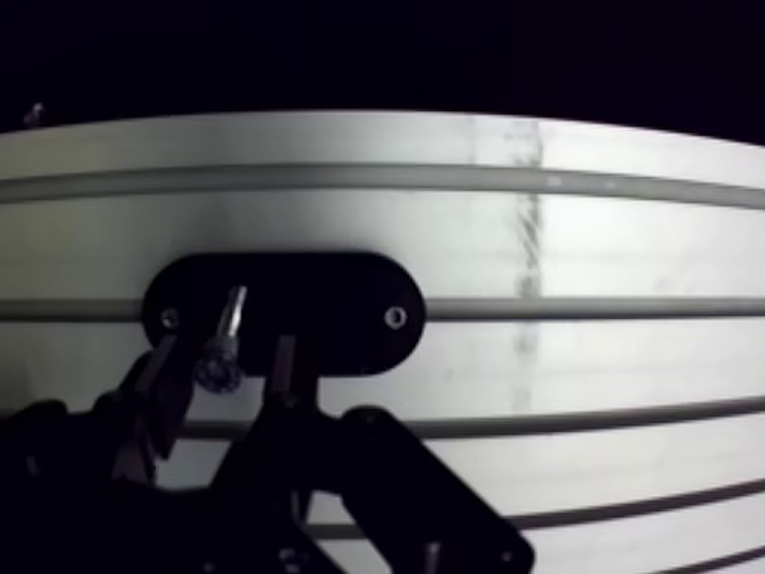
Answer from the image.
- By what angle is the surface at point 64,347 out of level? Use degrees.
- 0°.
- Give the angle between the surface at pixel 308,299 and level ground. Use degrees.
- 5°.
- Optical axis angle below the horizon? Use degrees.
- 78°.
